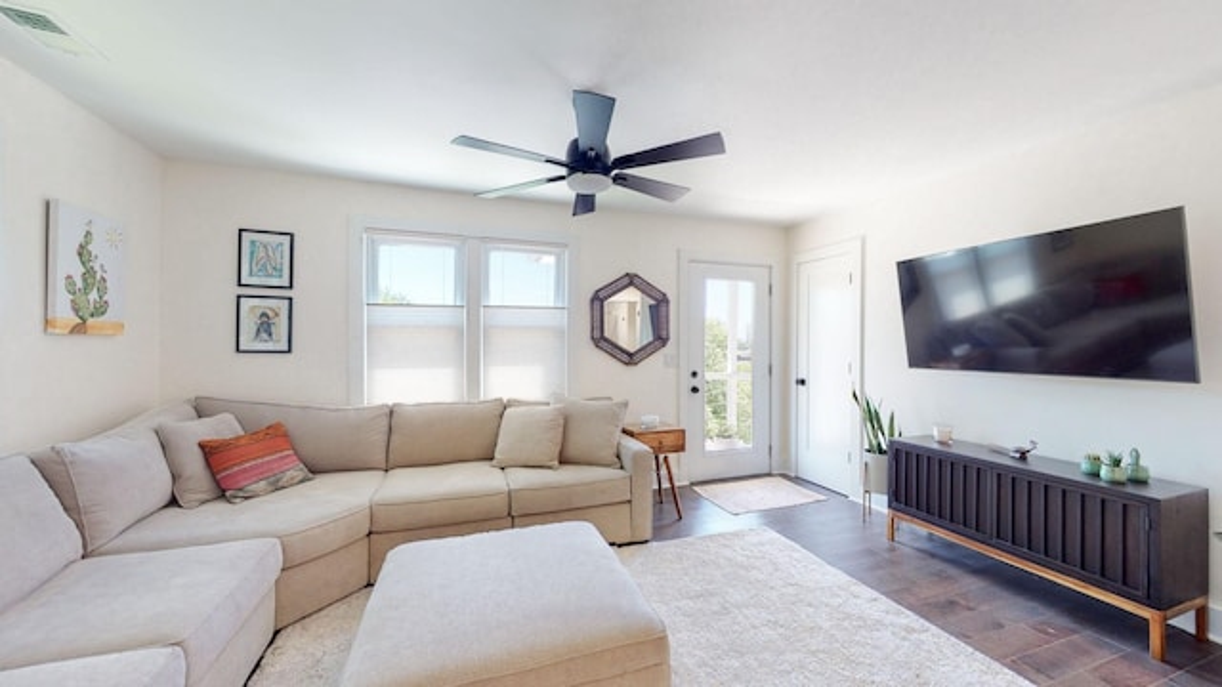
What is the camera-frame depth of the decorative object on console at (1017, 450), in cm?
277.1
